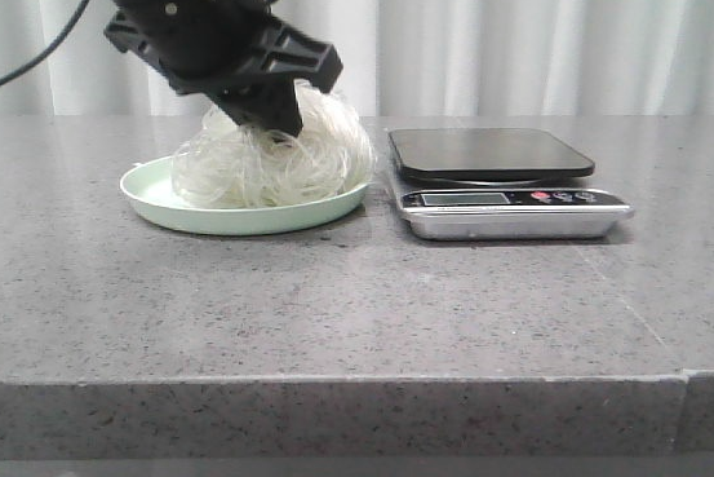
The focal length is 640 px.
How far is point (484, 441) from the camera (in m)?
0.27
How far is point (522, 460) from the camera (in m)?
0.30
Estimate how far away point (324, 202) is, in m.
0.42
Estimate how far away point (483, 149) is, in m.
0.90
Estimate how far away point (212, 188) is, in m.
0.43
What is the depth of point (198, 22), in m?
0.32
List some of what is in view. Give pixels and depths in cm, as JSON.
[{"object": "silver black kitchen scale", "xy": [495, 184], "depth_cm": 43.3}]
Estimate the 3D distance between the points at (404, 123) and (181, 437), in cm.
73.6
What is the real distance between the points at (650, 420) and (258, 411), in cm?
16.4
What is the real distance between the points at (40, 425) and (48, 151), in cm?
80.3
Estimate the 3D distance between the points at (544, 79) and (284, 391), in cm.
72.8
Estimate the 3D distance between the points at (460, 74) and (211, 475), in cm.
67.5
